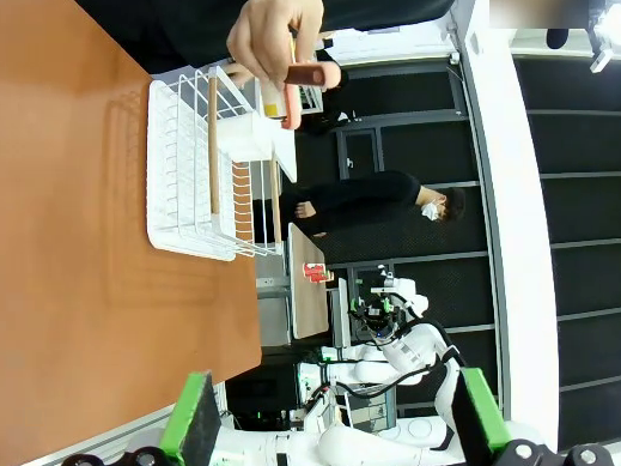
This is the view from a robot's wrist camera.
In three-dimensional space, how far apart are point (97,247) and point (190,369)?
~34.5 cm
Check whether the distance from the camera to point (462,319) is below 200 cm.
No
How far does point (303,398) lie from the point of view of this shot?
~208.1 cm
